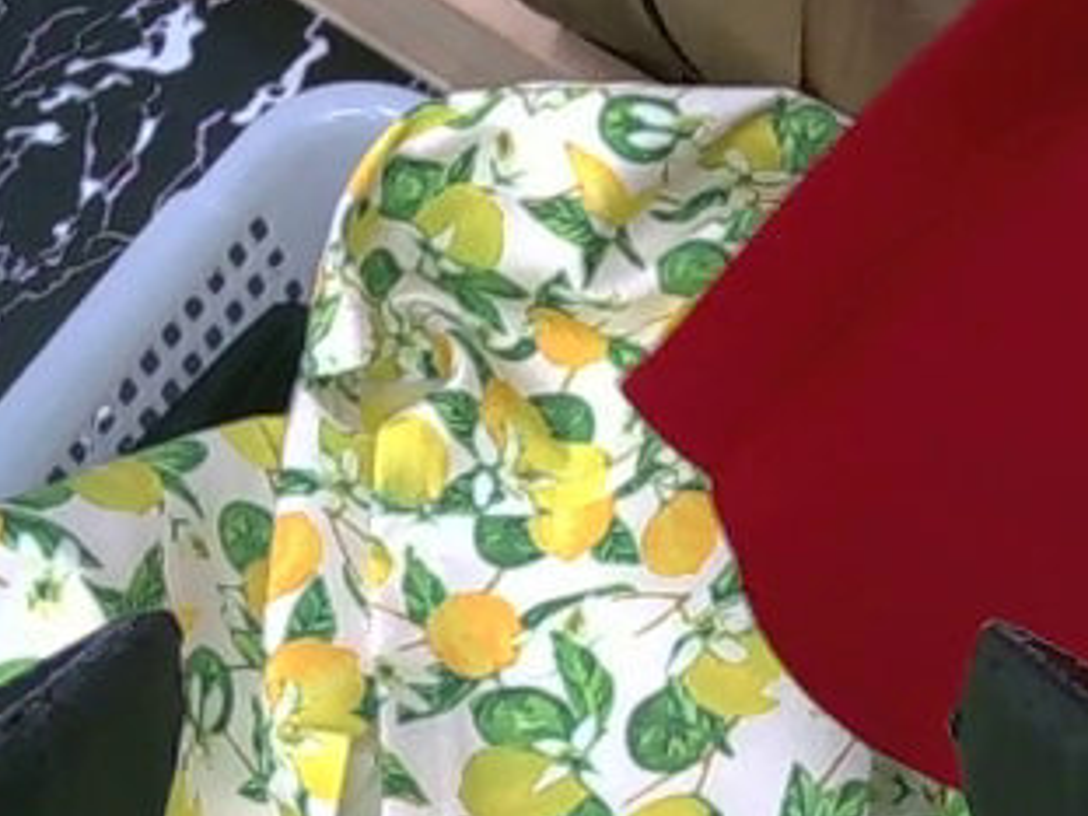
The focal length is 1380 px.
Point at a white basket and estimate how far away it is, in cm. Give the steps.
Position in the image: (232, 250)
Endpoints: (117, 264), (209, 364)
Apparent size = √((209 − 117)² + (364 − 264)²) = 136 px
True size ≈ 3.9 cm
Depth = focal length × true size / apparent size = 1380 × 3.9 / 136 = 39.6 cm
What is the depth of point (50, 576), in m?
0.276
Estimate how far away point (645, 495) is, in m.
0.314
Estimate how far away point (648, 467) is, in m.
0.317
